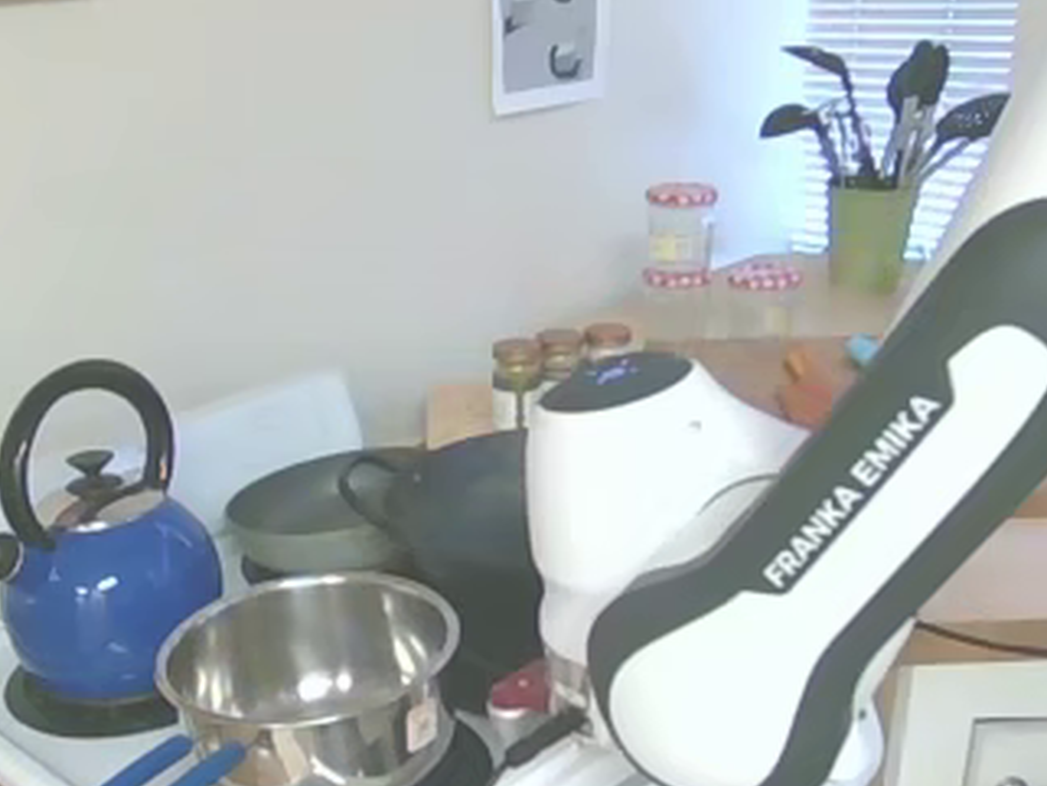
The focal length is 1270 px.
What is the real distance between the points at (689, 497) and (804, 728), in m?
0.133
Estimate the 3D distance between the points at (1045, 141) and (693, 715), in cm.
21.3
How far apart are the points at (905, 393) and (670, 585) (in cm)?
10.9
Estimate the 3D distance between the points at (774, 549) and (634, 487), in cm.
12.2
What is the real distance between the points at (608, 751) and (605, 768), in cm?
0.8
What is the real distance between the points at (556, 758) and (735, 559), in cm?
20.5
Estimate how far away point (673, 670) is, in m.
0.450
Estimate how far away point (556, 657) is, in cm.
60.1
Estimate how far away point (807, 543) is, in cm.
41.3
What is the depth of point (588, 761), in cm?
60.2
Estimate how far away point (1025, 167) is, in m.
0.369
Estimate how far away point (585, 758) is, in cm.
60.3
